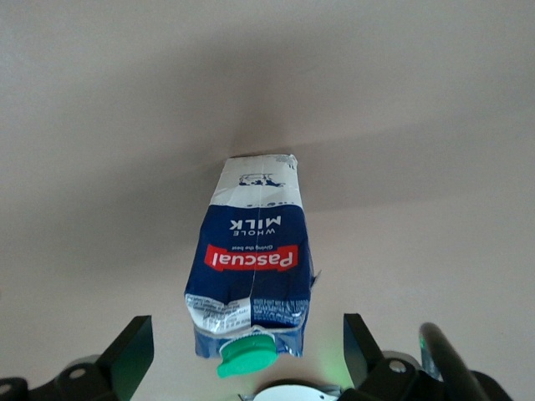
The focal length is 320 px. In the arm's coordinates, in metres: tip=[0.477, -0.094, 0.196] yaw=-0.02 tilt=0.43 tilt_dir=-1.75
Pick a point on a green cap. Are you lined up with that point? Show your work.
Green cap: pixel (249, 354)
Where the gripper would land: (248, 317)
Offset right in the picture: about 0.000 m
Offset up in the picture: about -0.023 m
Picture right, in the arm's axes = (cos(yaw), sin(yaw)) = (cos(-0.02), sin(-0.02)) = (1.000, -0.020)
Picture up, in the arm's axes = (-sin(yaw), cos(yaw)) = (0.020, 1.000)
Move = offset right * picture right + offset up * picture up = 0.000 * (1.000, -0.020) + (-0.023) * (0.020, 1.000) = (0.000, -0.023) m
Goal = tip + move = (0.477, -0.094) + (0.000, -0.023) = (0.477, -0.117) m
Distance to move = sqrt(0.000^2 + (-0.023)^2) = 0.023 m
Lined up (within 0.02 m)? 0.023 >= 0.02, so no
